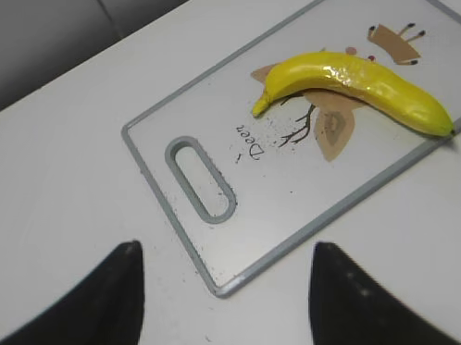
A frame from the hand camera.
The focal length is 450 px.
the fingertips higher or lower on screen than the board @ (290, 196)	lower
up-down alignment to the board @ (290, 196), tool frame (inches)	down by 4.4
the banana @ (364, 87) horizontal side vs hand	right
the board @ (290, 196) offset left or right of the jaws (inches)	right by 2.5
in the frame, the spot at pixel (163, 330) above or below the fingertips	below
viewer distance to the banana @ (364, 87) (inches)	16.7
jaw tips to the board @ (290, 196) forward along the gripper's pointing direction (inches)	11.1
